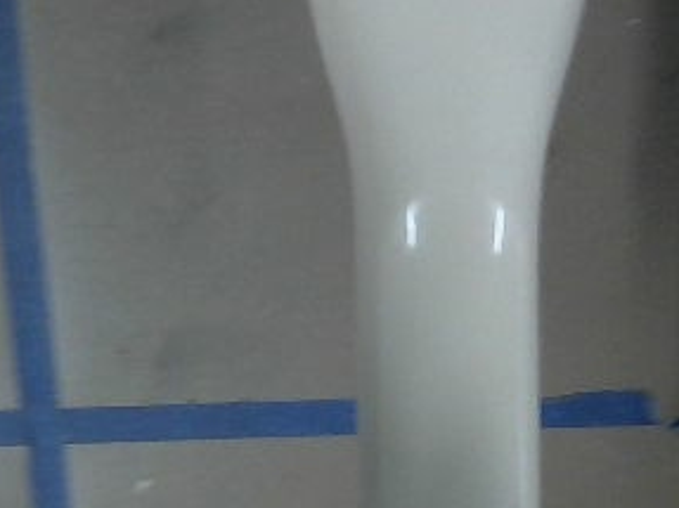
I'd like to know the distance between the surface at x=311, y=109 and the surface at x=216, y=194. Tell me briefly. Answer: Straight line: 3.0 cm.
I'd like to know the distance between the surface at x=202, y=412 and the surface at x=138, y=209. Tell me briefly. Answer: Straight line: 5.4 cm.
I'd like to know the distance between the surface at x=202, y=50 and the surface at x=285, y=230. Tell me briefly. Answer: Straight line: 4.5 cm.
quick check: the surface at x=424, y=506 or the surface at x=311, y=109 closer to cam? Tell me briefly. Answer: The surface at x=424, y=506 is closest.
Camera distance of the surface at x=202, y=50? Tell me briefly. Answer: Depth: 24.8 cm.
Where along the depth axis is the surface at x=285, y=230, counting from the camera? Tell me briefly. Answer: I'd say 26.0 cm.
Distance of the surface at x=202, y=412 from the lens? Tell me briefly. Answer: Somewhere near 27.4 cm.
